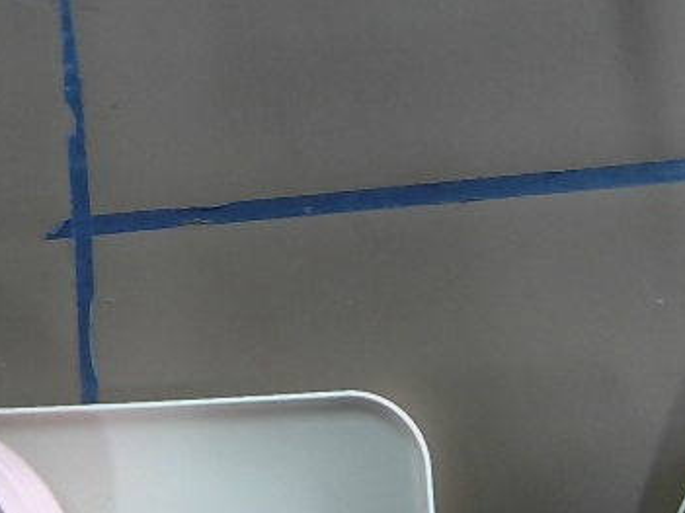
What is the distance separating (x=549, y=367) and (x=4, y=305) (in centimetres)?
26.7

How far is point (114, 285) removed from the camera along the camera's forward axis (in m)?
0.446

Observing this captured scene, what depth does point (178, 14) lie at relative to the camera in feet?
1.445

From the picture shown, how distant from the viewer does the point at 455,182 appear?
1.357 feet

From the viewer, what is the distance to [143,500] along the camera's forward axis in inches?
17.26

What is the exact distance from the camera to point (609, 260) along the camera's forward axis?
0.400 meters

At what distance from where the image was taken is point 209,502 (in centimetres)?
43.2

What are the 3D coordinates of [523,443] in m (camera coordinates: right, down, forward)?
(0.081, 0.084, 0.407)

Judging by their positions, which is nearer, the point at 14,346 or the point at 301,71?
the point at 301,71

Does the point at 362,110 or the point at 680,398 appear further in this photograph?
the point at 362,110

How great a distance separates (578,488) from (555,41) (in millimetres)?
201

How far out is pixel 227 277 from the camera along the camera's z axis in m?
0.435

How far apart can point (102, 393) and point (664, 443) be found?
10.35 inches

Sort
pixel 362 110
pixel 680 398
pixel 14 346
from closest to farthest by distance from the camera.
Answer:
pixel 680 398 < pixel 362 110 < pixel 14 346

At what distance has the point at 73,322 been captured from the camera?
45.0cm

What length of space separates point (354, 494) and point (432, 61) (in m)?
0.203

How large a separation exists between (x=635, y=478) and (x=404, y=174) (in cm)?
16.9

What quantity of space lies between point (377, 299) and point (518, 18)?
0.145 meters

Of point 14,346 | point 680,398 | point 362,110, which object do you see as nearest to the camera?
point 680,398

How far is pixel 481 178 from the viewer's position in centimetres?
41.1

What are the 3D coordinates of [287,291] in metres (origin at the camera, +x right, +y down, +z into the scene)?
(-0.026, 0.016, 0.429)

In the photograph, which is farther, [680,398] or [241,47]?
[241,47]

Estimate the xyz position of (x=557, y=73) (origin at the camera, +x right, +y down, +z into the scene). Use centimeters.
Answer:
(9.8, -8.3, 40.5)
